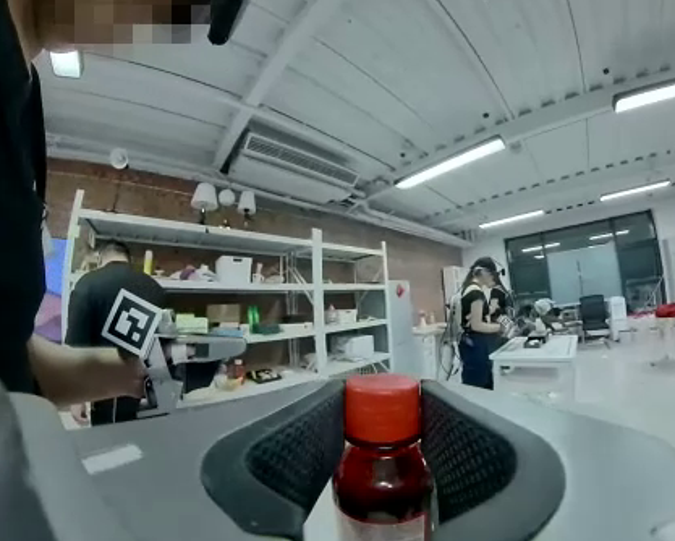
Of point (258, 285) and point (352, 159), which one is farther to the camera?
point (352, 159)

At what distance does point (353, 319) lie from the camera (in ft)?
8.993

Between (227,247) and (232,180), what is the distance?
0.713m

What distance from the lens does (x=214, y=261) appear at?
239.5cm

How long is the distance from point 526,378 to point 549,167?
2.870m

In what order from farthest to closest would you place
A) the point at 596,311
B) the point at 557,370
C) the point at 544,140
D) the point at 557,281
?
the point at 557,281 > the point at 596,311 > the point at 544,140 > the point at 557,370

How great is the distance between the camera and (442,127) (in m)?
2.001

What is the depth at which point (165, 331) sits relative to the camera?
1.007ft

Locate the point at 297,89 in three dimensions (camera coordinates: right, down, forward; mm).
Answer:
(-369, -1399, 1668)

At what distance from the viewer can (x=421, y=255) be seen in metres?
4.588

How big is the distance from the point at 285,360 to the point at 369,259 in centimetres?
186.1

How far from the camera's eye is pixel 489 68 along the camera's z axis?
1250 mm

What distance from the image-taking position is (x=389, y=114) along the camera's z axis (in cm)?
190.2

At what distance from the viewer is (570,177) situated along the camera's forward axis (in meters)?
2.477

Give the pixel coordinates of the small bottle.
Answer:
(386,511)

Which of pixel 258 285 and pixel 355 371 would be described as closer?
pixel 258 285

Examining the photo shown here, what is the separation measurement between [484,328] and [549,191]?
114.65 inches

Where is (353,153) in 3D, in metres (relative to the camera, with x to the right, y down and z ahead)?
(0.139, -1.215, 2.378)
